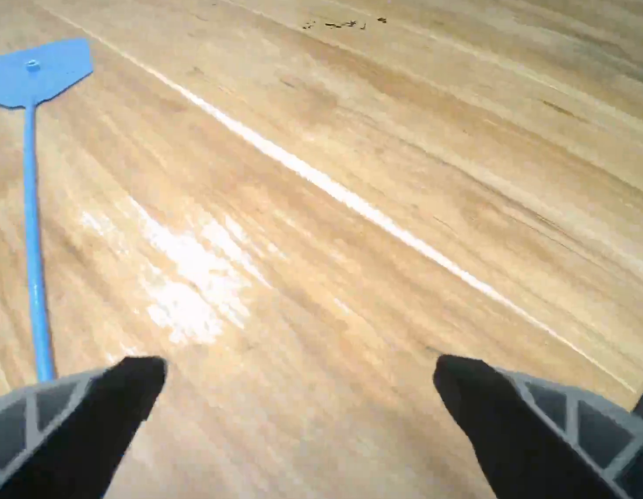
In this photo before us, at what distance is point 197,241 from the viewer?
0.731 ft

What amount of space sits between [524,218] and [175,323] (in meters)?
0.203

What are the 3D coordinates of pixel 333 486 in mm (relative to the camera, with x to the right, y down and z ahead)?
(5, 85, 147)

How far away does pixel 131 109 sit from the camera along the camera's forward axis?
0.310 m

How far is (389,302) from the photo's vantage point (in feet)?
0.670

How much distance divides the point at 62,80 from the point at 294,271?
291 mm

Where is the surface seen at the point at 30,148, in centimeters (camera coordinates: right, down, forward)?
(-20.1, -7.1, 27.1)

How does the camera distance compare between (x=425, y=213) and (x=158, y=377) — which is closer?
(x=158, y=377)

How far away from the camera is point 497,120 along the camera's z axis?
0.327m

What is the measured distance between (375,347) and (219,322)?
0.233 ft

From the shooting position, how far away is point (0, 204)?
234mm

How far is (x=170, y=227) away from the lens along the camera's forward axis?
0.229 meters

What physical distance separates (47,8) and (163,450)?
590 millimetres

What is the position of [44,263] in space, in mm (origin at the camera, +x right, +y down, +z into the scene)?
(-144, 7, 207)

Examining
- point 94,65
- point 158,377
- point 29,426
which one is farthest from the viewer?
point 94,65

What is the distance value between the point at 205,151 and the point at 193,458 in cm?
19.5

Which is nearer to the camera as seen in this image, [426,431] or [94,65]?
[426,431]

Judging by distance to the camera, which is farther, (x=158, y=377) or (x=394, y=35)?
(x=394, y=35)

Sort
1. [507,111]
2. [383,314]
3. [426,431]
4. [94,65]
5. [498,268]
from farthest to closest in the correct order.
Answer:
1. [94,65]
2. [507,111]
3. [498,268]
4. [383,314]
5. [426,431]

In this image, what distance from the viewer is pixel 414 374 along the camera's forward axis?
0.179 meters

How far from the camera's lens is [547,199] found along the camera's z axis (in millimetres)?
265

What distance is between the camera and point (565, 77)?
1.308ft

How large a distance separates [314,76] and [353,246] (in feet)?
0.655
